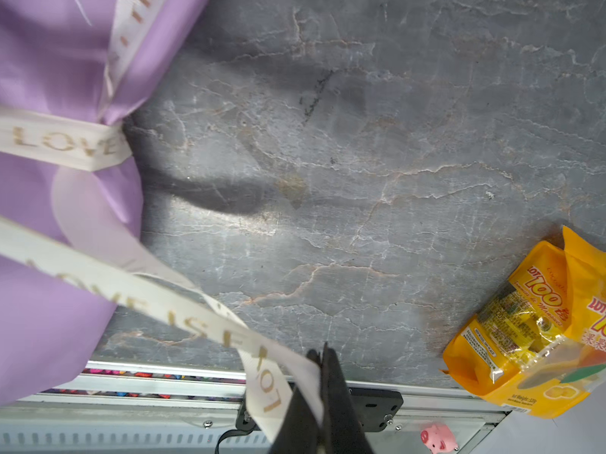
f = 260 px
<question>What's the distance to the surface at <199, 276> from the camera position? Tell me briefly.</question>
<answer>21.0 centimetres or so.</answer>
<question>Could you check which is nearer to the camera, the surface at <482, 158> or the surface at <243, 130>? Tell me briefly.</question>
<answer>Looks like the surface at <243, 130>.</answer>
<question>Do you think the surface at <308, 62> or the surface at <526, 416> is closer to the camera? Tell me briefly.</question>
<answer>That's the surface at <308, 62>.</answer>
<question>Guess how far the surface at <485, 64> is from the lens. Tell me briefly.</question>
<answer>About 15.9 centimetres.</answer>
<question>Say how far the surface at <243, 130> is from the surface at <485, 64>. Tell me briefly.</question>
<answer>My estimate is 16.5 centimetres.</answer>
<question>What's the camera's distance to the surface at <428, 359>? Tell me briefly.</question>
<answer>About 29.9 centimetres from the camera.</answer>
